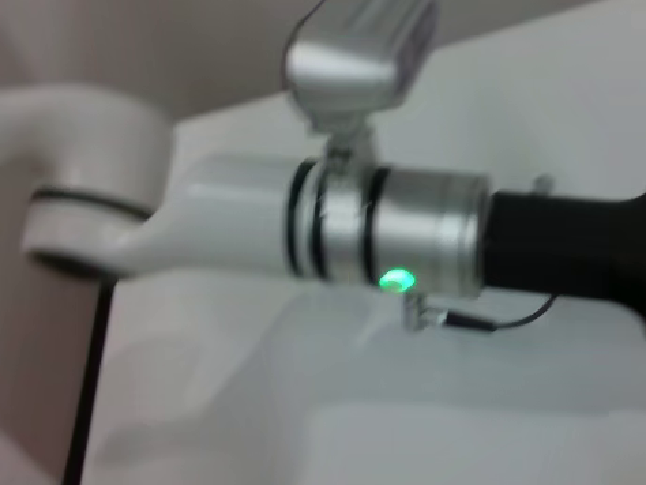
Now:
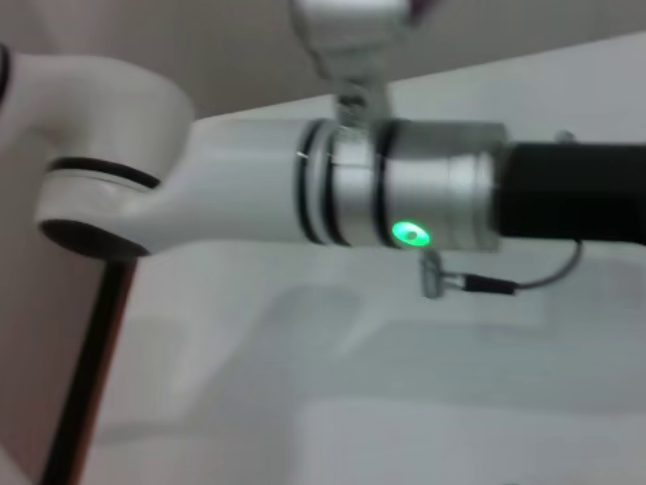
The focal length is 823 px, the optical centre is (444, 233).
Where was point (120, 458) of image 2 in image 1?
[118, 455]
